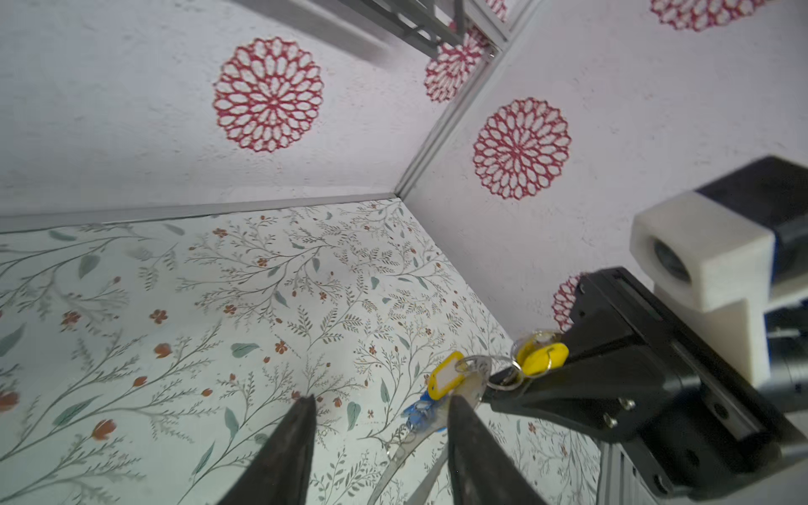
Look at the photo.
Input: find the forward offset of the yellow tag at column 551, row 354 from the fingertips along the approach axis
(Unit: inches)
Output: 1.7
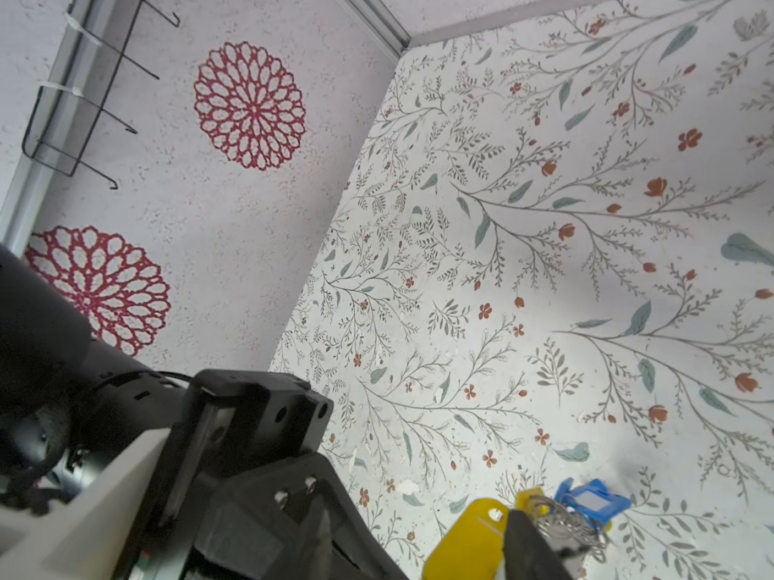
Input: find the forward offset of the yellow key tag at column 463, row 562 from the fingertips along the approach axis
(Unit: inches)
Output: 0.9
